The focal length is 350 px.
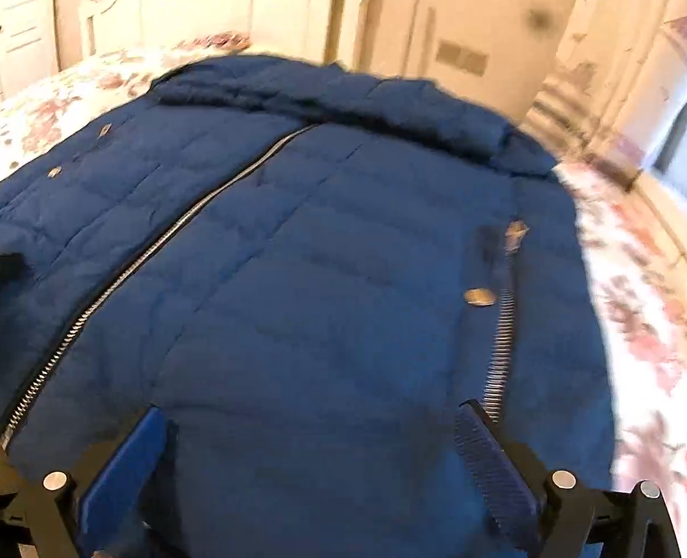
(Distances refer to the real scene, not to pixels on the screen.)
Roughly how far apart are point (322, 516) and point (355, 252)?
0.400ft

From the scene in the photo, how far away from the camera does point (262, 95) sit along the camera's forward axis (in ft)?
1.069

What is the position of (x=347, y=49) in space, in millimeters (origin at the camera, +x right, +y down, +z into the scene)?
(31, -821, 1055)

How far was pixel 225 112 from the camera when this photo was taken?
31.9 cm

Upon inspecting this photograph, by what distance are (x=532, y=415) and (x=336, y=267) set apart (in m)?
0.112

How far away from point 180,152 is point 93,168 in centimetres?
7.5

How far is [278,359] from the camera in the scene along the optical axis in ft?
0.409

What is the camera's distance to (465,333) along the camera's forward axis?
151mm

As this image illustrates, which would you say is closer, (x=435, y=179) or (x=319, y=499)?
(x=319, y=499)

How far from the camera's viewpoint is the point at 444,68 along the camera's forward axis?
1042 millimetres

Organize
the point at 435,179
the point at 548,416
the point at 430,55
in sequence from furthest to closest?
the point at 430,55 → the point at 435,179 → the point at 548,416

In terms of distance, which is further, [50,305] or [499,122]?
[499,122]

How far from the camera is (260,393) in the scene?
0.382 ft

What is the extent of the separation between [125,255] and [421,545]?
185 millimetres

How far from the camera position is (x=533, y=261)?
20.5 cm

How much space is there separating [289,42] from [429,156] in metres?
1.167

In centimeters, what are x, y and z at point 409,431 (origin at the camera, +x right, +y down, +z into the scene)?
(2.5, 5.4, 11.6)

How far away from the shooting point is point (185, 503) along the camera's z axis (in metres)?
0.087

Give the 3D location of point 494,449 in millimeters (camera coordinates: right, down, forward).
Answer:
(41, 44, 80)

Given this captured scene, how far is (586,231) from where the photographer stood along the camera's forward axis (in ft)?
1.003

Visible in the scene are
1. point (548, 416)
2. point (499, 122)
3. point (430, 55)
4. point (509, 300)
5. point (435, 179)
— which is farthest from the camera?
point (430, 55)

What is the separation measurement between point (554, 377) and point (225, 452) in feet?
0.474
